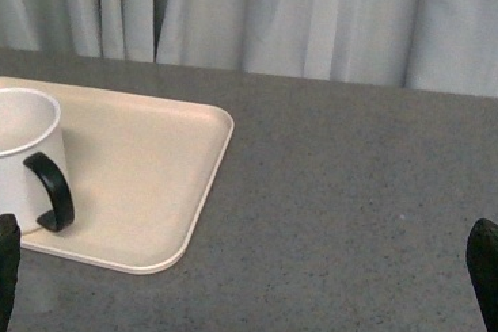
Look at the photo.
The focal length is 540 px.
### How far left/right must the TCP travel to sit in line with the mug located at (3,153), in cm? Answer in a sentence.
I'd say 14.6 centimeters to the left.

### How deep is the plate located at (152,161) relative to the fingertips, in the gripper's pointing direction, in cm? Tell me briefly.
About 34.2 centimeters.

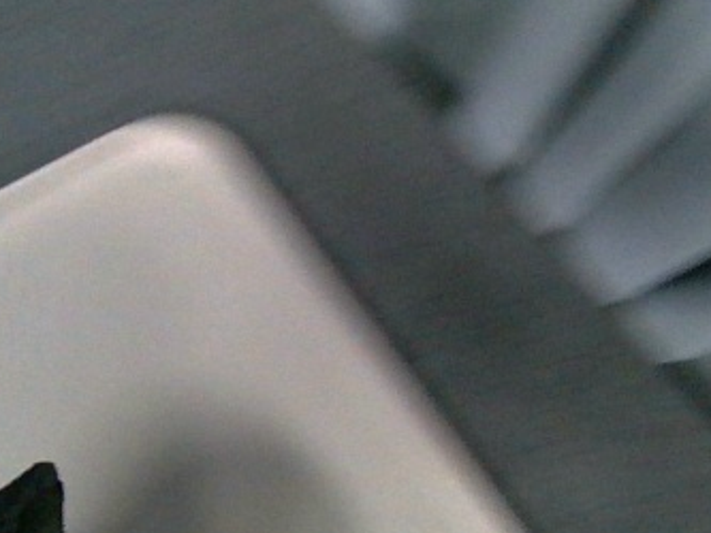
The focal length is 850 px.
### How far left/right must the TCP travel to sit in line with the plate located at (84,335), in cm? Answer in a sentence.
I'd say 10.1 centimeters to the left.

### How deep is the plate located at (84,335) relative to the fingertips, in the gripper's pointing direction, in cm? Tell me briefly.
About 18.3 centimeters.

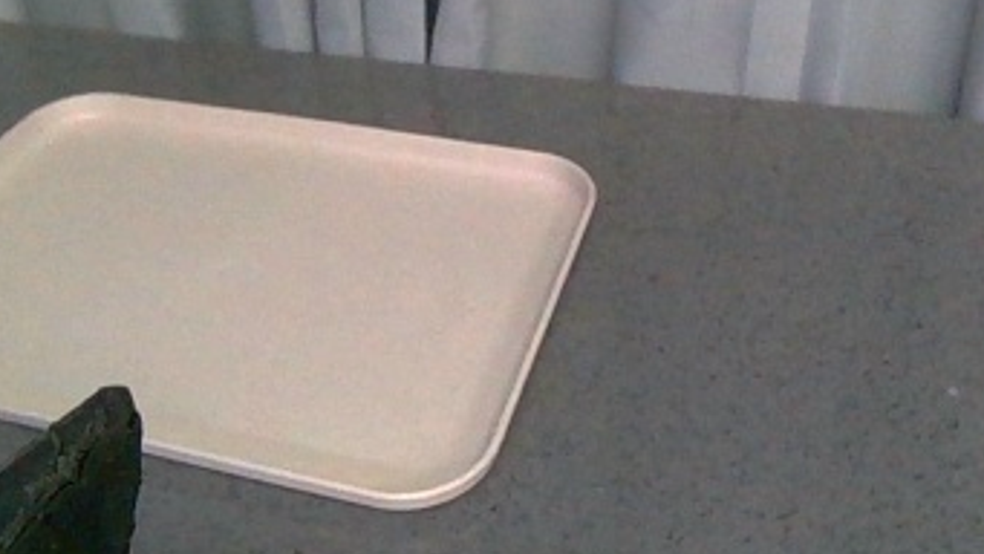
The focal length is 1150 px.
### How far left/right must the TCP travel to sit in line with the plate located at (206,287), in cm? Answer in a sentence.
I'd say 14.9 centimeters to the left.

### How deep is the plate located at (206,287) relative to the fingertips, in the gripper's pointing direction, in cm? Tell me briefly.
About 33.7 centimeters.

